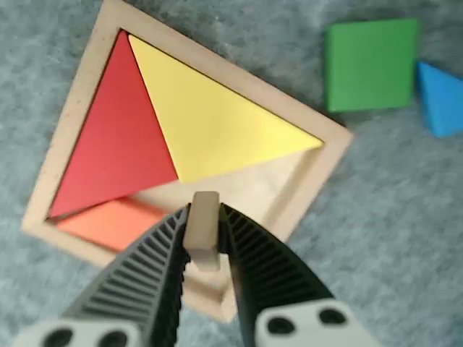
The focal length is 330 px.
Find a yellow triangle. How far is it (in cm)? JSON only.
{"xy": [210, 122], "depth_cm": 14.7}
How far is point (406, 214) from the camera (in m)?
0.169
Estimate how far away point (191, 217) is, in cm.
11.6
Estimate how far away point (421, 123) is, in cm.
15.4
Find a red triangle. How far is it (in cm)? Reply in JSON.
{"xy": [116, 155], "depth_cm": 15.3}
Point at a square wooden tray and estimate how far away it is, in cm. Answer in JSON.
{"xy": [239, 84], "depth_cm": 14.3}
